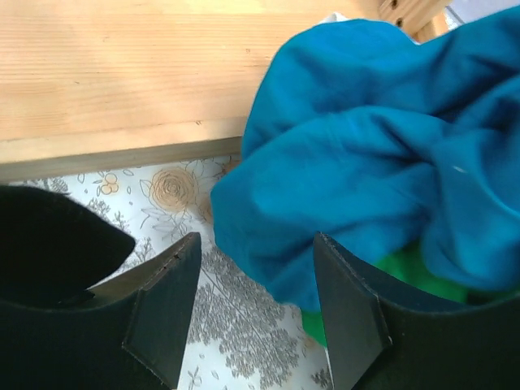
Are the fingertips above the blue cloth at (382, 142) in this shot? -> No.
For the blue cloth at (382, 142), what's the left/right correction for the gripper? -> For the blue cloth at (382, 142): 6.1 cm to the right.
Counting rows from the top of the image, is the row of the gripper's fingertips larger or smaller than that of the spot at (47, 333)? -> The row number is smaller for the gripper's fingertips.
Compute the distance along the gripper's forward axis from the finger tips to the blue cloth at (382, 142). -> Close to 4.0 cm.
